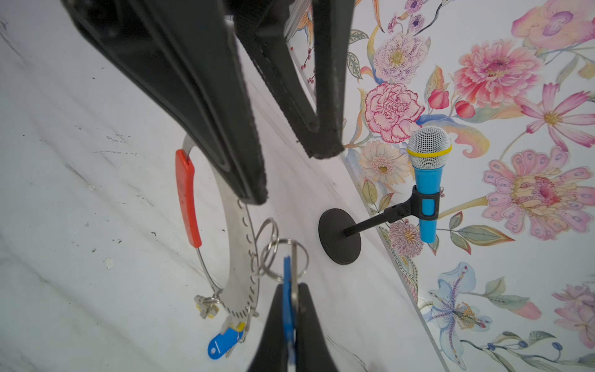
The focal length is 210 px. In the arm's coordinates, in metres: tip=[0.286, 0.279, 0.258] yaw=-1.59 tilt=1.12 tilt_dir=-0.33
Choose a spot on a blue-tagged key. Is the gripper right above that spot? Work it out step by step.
Blue-tagged key: pixel (287, 309)
Going straight down, the gripper lands at: (185, 310)
Offset right in the image: about -0.010 m (as if seen from straight overhead; perspective puts the point's pixel right of the landing spot)
Offset up in the image: about -0.005 m
Image right, in the arm's axes = (cos(yaw), sin(yaw)) = (cos(-1.59), sin(-1.59)) = (-0.019, -1.000)
Image up, in the arm's axes = (-sin(yaw), cos(yaw)) = (1.000, -0.019)
Move = offset right * image right + offset up * image up = -0.010 * (-0.019, -1.000) + (-0.005) * (1.000, -0.019) = (-0.005, 0.010) m
New position = tip + move = (0.286, 0.279) + (-0.005, 0.010) = (0.281, 0.289) m
Length of the move = sqrt((-0.005)^2 + 0.010^2) = 0.011 m
Lined up (within 0.02 m)? 0.011 < 0.02, so yes
